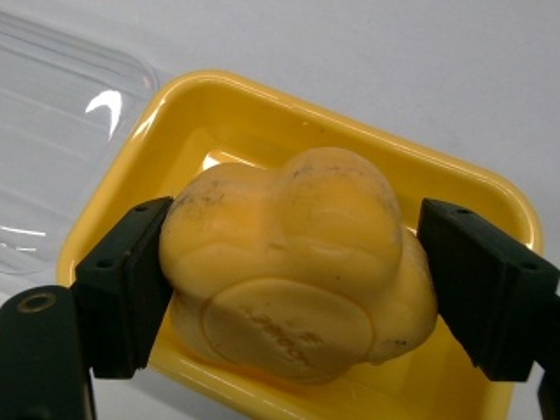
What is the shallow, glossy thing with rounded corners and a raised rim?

A yellow tray

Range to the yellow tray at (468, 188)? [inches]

4.8 in

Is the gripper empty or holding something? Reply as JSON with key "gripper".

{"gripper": "holding something"}

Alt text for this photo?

A dark two-fingered gripper holds a lumpy yellow object over a yellow tray on a pale surface.

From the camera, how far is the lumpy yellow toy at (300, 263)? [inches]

2.7 in

